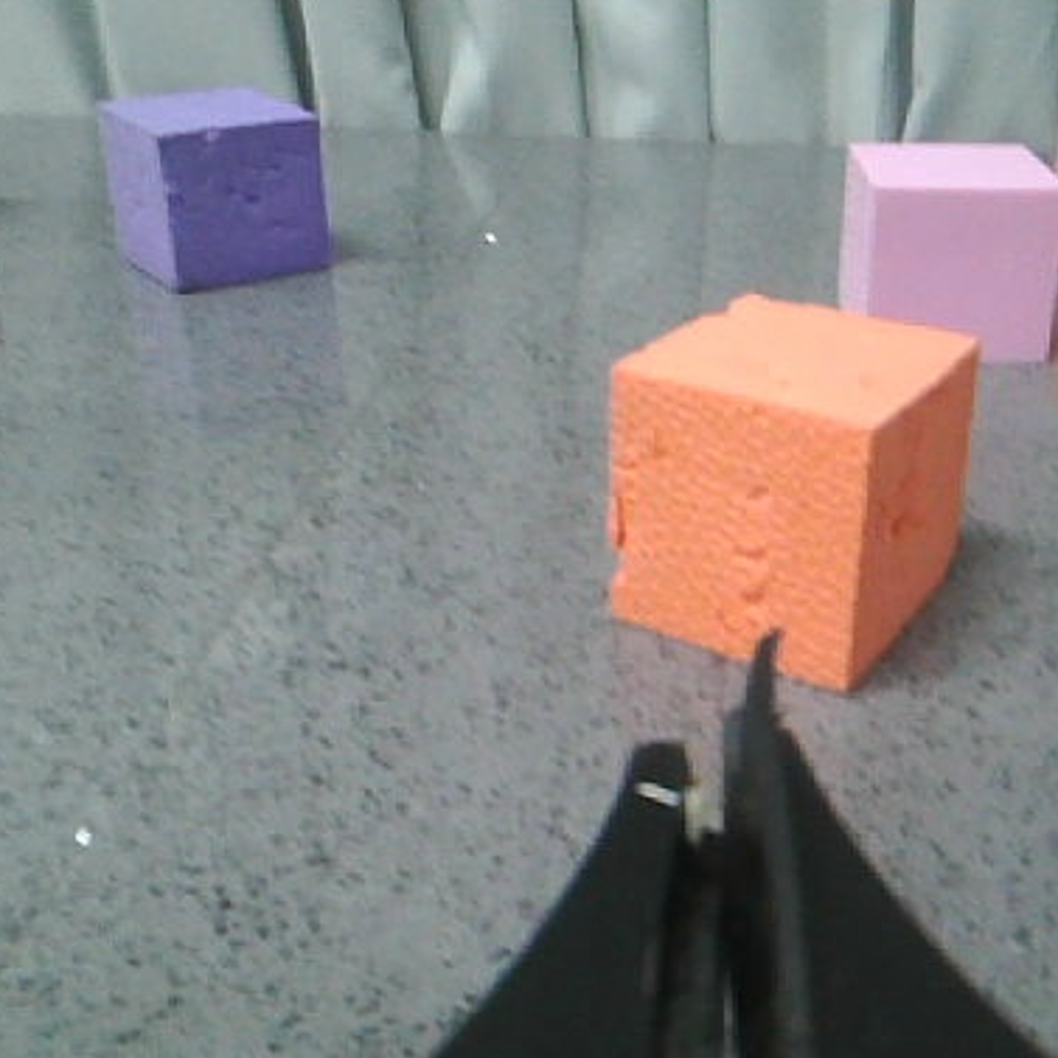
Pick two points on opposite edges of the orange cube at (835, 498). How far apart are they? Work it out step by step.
True span ≈ 8.2 cm
Edge pixels: (612, 463), (959, 518)
Apparent span = sqrt((959 - 612)^2 + (518 - 463)^2) = 351 px
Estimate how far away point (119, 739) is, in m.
0.268
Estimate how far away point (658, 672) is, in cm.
29.3
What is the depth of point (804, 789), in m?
0.102
